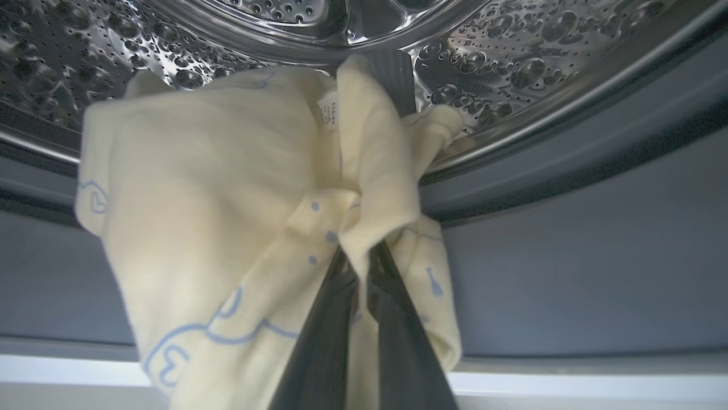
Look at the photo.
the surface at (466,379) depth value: 5.1 in
